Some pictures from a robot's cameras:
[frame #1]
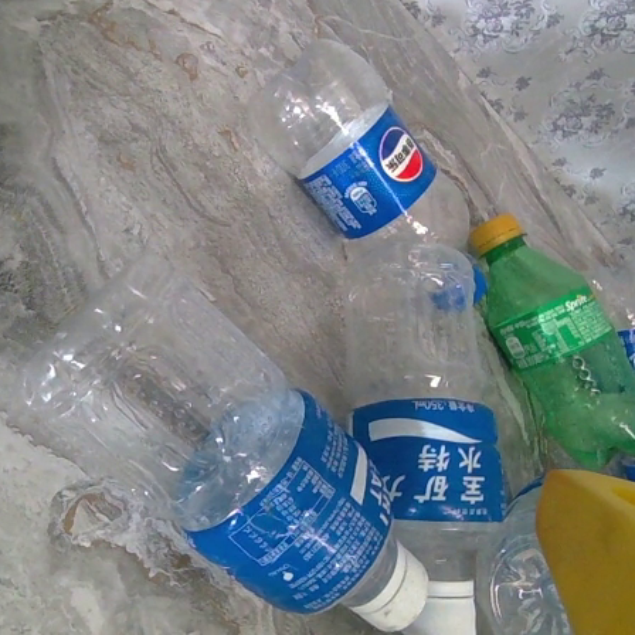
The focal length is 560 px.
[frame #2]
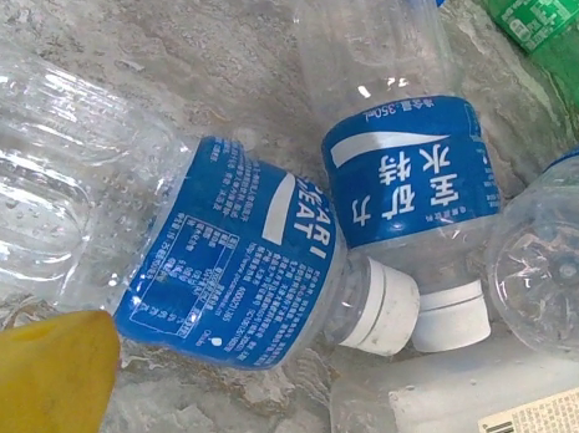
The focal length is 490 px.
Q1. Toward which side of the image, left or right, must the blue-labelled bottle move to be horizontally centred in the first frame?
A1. Right.

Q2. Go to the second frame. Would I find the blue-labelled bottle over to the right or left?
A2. Right.

